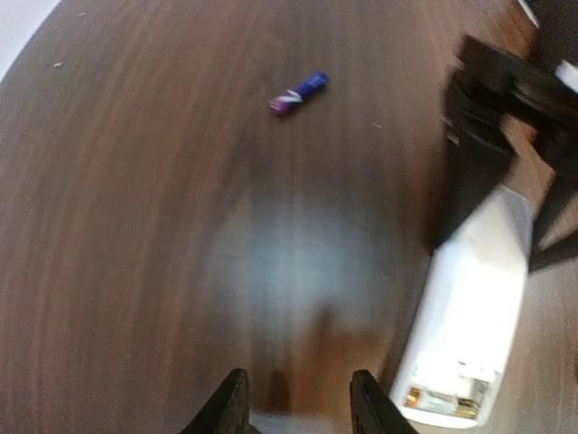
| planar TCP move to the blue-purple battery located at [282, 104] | 0.5 inches left; 3.2 inches up |
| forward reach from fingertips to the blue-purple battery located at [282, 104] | 5.3 inches |
